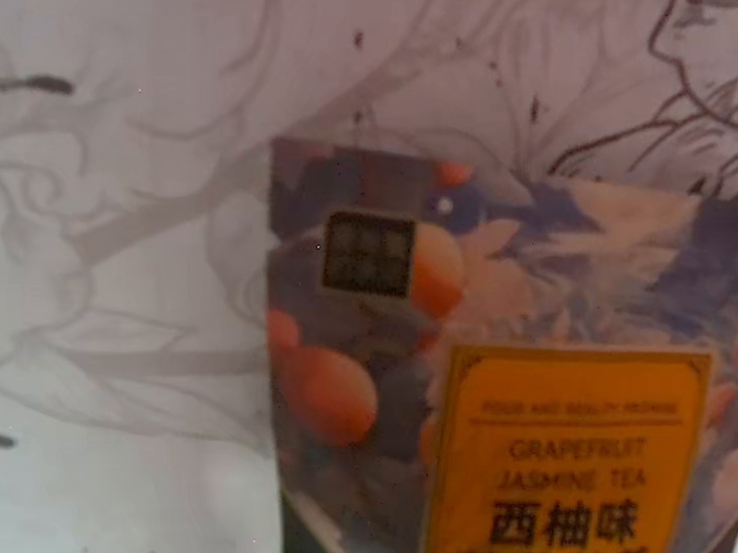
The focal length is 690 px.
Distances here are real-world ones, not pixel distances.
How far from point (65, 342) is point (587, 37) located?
0.078 metres

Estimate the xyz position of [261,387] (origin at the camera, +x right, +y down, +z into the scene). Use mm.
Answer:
(-14, 14, 100)

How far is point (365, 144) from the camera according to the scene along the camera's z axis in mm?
90

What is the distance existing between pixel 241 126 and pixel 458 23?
1.17 inches

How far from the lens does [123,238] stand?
9.5 cm

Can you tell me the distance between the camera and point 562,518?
3.18 inches

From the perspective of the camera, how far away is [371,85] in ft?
0.290

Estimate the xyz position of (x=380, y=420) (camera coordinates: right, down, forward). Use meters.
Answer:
(0.002, 0.017, 0.087)

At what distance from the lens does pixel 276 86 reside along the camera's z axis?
0.089m

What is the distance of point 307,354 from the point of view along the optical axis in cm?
8.8

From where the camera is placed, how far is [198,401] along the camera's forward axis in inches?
3.96

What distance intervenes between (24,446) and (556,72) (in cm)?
8.5

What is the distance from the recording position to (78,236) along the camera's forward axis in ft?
0.313

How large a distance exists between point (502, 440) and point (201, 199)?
0.156ft

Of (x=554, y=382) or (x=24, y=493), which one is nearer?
(x=554, y=382)

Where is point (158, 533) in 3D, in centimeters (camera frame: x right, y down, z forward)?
(-2.9, 3.5, 10.6)

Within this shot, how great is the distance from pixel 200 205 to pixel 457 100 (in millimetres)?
35

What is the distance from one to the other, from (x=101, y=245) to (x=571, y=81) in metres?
0.063

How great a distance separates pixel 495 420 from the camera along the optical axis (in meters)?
0.083

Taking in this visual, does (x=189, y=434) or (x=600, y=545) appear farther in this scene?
(x=189, y=434)
